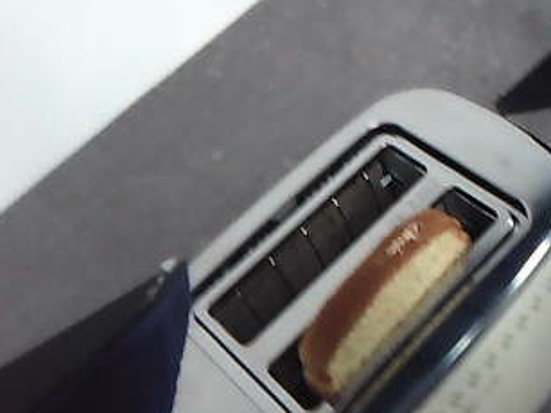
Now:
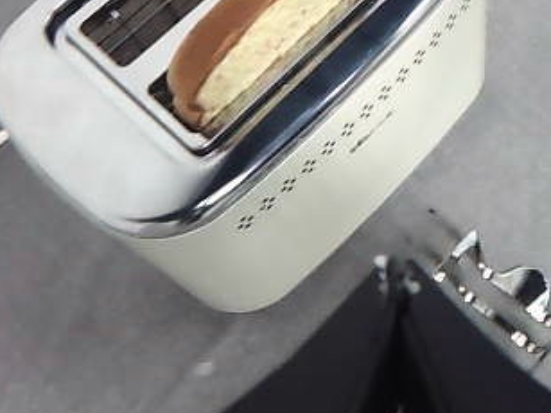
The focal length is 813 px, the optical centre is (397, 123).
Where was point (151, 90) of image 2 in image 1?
[271, 369]
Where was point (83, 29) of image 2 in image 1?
[211, 310]
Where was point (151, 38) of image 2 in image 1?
[270, 316]
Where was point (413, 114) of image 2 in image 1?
[520, 377]
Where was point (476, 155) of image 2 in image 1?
out of view
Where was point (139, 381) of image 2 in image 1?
out of view
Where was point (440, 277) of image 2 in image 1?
out of view
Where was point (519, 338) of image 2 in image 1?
out of view
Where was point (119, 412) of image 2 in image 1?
out of view
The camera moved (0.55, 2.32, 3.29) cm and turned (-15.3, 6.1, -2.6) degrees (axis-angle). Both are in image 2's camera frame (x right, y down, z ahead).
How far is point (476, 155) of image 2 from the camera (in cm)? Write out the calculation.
Same point in image 1: out of view, so can't triangulate
Depth: about 55.0 cm
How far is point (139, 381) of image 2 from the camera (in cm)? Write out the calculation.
Same point in image 1: out of view, so can't triangulate
Depth: about 50.7 cm
